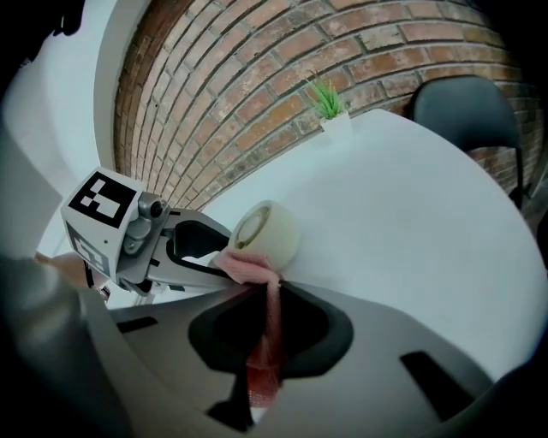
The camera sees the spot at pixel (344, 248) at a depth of 10.1 centimetres.
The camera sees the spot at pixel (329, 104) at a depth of 17.2 centimetres.
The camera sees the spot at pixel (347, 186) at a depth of 14.2 centimetres.
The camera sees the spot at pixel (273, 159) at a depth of 38.7 centimetres.
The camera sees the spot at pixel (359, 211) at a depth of 11.3 centimetres.
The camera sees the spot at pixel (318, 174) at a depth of 19.3 centimetres.
